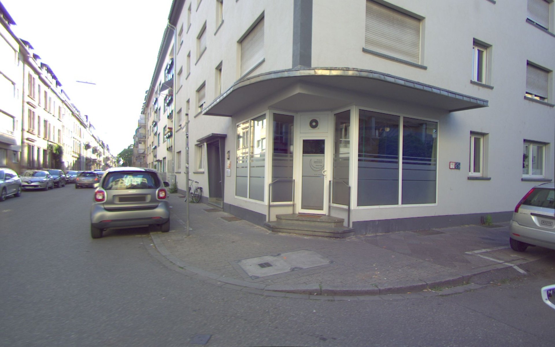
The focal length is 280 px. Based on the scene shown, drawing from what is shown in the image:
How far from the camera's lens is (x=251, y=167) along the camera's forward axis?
8233 mm

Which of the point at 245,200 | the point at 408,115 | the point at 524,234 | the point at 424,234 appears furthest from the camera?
the point at 245,200

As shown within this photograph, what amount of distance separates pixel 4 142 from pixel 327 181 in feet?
95.5

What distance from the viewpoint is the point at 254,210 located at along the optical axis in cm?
799

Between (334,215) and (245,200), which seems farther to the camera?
(245,200)

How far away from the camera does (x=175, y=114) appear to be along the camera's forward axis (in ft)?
68.8

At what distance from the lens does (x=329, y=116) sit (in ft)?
24.8

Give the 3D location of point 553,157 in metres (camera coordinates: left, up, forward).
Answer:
(-11.24, 0.73, 11.66)

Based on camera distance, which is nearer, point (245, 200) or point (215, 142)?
point (245, 200)

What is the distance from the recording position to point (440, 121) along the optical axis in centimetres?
833

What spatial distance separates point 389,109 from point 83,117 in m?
79.8

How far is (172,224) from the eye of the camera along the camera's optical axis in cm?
792

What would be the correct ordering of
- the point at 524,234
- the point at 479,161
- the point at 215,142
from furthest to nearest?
the point at 215,142 → the point at 479,161 → the point at 524,234

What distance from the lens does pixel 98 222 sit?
20.0ft

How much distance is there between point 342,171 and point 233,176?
3929 millimetres

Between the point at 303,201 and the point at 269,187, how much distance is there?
40.9 inches

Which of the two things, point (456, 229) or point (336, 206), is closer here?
point (336, 206)

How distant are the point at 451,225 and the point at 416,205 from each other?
1467 mm

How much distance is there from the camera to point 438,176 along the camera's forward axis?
328 inches

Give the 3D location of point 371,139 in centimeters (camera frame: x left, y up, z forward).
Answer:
(-367, 138, 1141)

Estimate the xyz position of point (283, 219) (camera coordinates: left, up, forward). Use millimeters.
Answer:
(-93, -1084, 7268)

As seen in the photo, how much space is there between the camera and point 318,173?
25.1 ft

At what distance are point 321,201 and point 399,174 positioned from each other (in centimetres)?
220
